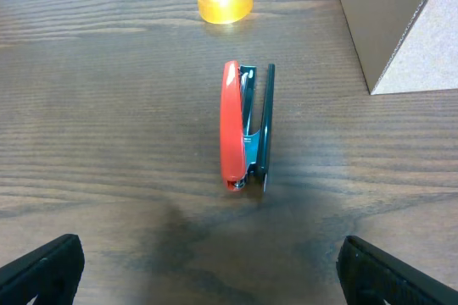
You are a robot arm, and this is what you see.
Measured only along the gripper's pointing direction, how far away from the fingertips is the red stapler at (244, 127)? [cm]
The forward distance from the fingertips along the tool axis to the red stapler at (244, 127) is 10.8 centimeters.
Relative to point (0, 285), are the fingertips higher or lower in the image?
The fingertips are higher in the image.
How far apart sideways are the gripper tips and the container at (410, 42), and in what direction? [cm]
I need to move sideways to line up with the container at (410, 42), and the move is 11.8 centimeters to the right.
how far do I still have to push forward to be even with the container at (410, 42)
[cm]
In the pointing direction, the distance still to close between the jaws and the container at (410, 42) is 10.0 centimeters.
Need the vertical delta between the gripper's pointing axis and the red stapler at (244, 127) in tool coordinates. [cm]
In the eye-in-hand camera, the up/down gap between the gripper's aim and the red stapler at (244, 127) is 0.4 centimeters up.
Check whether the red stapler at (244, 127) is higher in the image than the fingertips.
Yes.
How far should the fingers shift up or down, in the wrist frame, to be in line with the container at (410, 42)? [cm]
In the end effector frame, the vertical misalignment between the approach axis and the container at (410, 42) is 6.0 centimeters up.
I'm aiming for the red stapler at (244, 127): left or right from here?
Aligning the TCP with the red stapler at (244, 127) requires a shift to the right.
